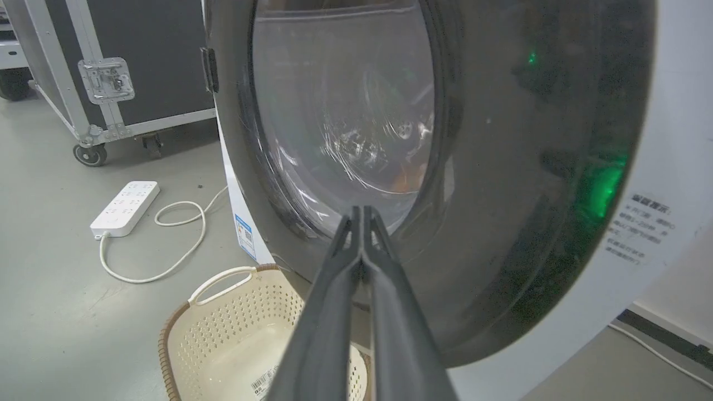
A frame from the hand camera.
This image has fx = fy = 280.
**How far is the butterfly latch at (106, 80) from me, looking through this camera? Tell me briefly. Not visible? Then just say skip.**
The camera is 0.801 metres from the butterfly latch at (106, 80).

**Roughly how far is pixel (73, 95) from the black flight case at (156, 62) in the actual scene? Tell me briefly. Not visible? Then just say skip.**
It's about 0.262 metres.

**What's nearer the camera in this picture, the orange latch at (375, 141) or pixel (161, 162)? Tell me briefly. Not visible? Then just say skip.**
skip

